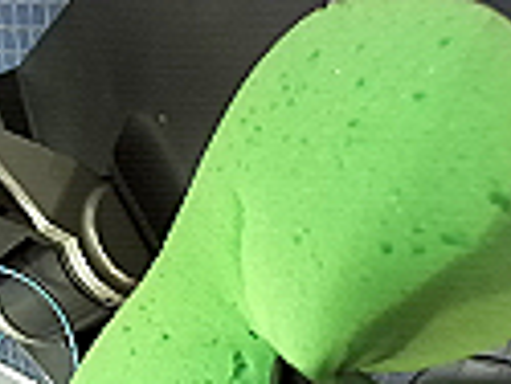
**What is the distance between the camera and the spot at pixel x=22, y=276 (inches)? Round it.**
12 inches

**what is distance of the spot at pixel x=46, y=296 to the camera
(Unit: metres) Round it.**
0.30 metres

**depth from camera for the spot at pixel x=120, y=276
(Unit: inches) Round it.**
11 inches

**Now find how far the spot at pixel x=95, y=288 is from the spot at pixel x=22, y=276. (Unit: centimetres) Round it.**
7 centimetres

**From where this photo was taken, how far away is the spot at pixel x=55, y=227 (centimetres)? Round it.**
27 centimetres

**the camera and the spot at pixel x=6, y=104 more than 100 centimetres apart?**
Nope

